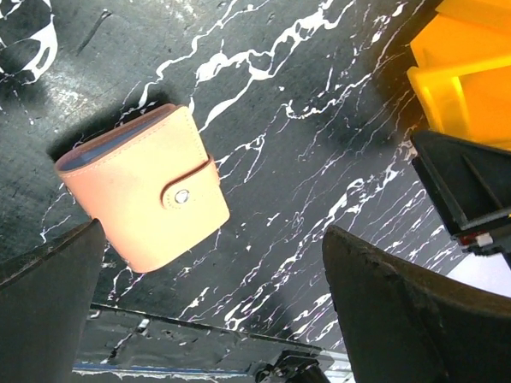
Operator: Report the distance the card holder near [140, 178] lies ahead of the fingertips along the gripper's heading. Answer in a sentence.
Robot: The approach depth from the fingertips to the card holder near [140, 178] is about 5.1cm.
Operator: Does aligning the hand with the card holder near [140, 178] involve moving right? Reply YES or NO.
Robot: NO
